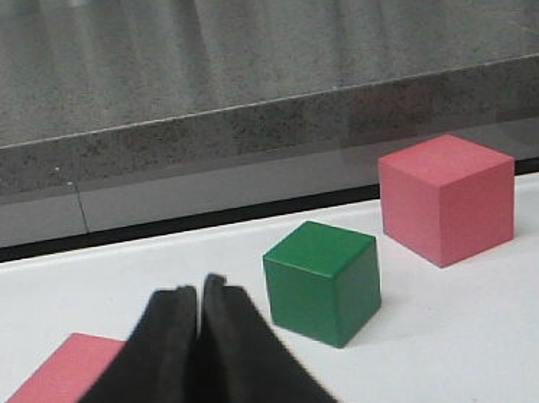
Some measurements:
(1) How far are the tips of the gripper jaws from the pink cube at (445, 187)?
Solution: 355 millimeters
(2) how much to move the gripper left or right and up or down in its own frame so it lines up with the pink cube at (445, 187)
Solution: right: 156 millimeters / down: 89 millimeters
